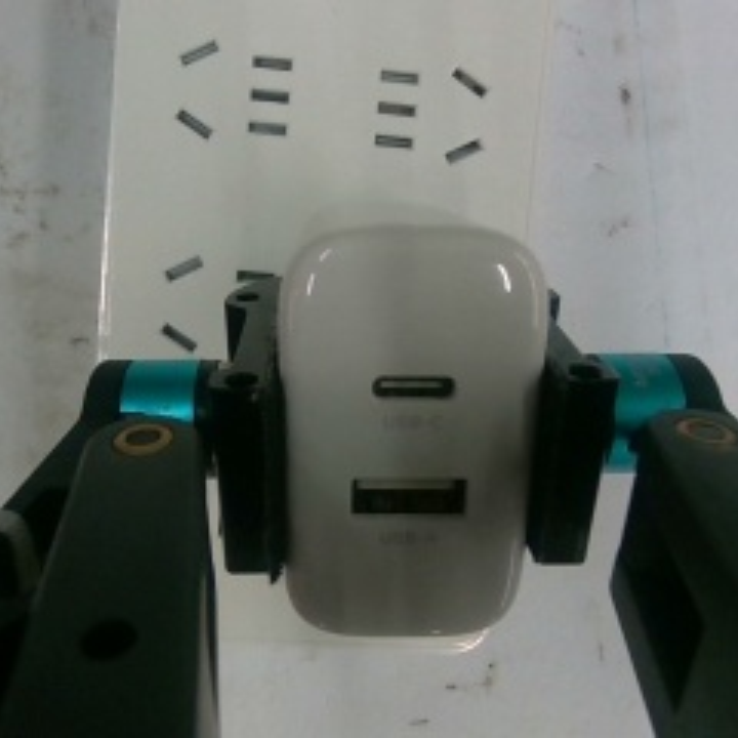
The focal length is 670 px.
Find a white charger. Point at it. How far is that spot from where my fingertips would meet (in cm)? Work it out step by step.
Where the fingertips would meet: at (384, 407), depth ~ 11.2 cm
White charger: at (416, 299), depth ~ 8.7 cm
Forward = object depth - fingertip depth = 8.7 - 11.2 = -2.5 cm
Right of the fingertips ~ 0.2 cm
Down from the fingertips ~ -1.5 cm
Straight-line distance = sqrt(forward**2 + right**2 + down**2) = sqrt((-2.5)**2 + 0.2**2 + (-1.5)**2) = 2.9 cm
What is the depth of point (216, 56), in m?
0.13
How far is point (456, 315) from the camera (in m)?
0.09
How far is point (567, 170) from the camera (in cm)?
16.6
